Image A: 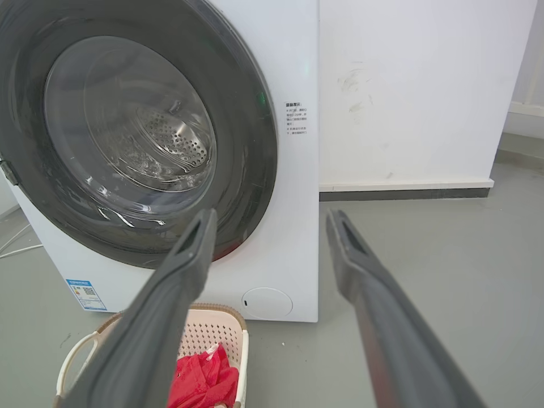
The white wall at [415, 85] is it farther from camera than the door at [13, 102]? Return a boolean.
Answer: true
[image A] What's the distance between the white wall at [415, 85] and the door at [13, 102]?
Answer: 102.6 cm
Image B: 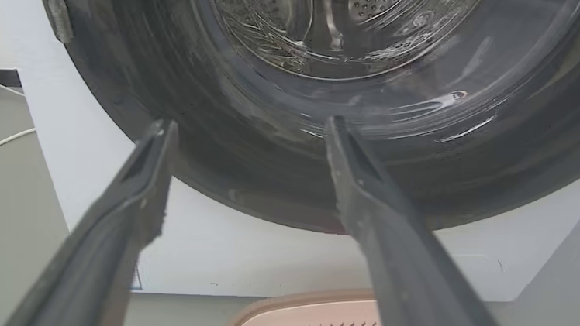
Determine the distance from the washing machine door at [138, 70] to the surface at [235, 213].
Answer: 21.0 cm
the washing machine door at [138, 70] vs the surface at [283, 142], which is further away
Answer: the surface at [283, 142]
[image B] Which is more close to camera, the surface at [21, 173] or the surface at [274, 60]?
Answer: the surface at [274, 60]
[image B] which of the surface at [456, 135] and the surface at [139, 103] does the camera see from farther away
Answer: the surface at [456, 135]
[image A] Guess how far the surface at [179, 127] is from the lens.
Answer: 48.5 cm
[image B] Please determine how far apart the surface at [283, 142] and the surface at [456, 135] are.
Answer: 15.6 cm
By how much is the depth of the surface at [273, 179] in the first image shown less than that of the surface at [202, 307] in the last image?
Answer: 15.4 cm
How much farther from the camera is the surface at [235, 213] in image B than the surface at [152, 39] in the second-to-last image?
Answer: 9.0 cm
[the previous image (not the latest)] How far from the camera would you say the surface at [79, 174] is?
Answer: 51.5 cm
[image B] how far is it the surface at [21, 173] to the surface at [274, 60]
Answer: 65.4 cm
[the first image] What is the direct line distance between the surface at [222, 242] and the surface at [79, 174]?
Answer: 30.5 cm
